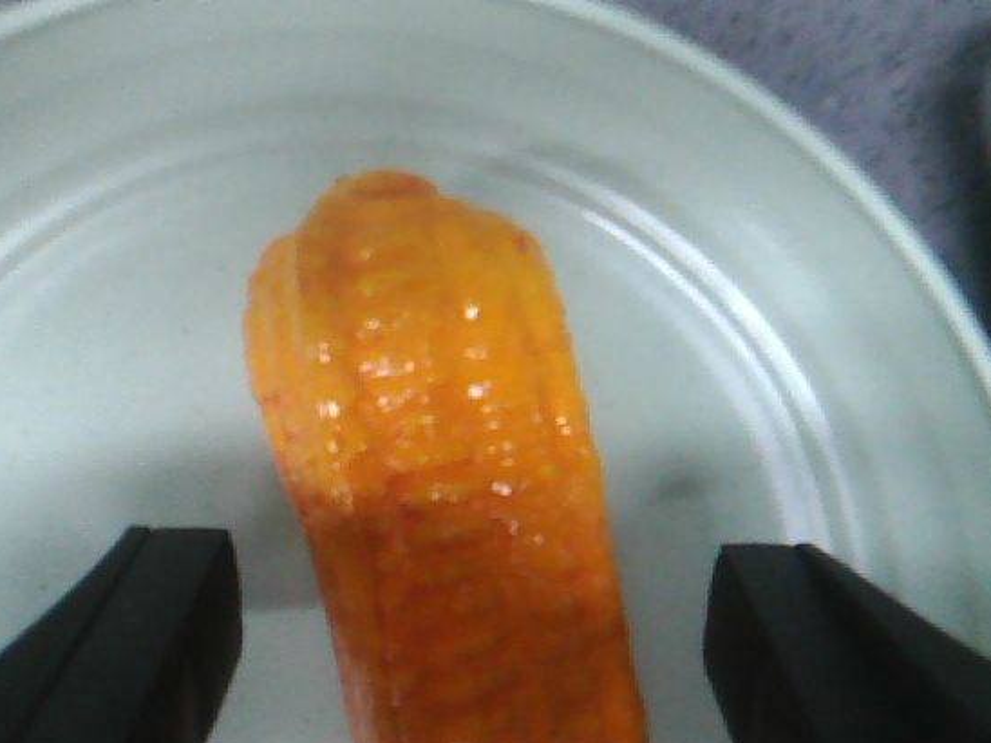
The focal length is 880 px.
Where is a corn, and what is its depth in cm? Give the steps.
Location: (416, 380)
Edges: (318, 566), (603, 499)
Apparent size = sqrt((603 - 318)^2 + (566 - 499)^2) = 293 px
Actual size ≈ 3.6 cm
Distance = focal length * actual size / apparent size = 880 * 3.6 / 293 = 10.8 cm
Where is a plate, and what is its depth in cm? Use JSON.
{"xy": [794, 380], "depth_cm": 14.4}
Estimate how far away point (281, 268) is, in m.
0.109
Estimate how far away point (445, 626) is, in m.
0.102
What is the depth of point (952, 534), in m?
0.136
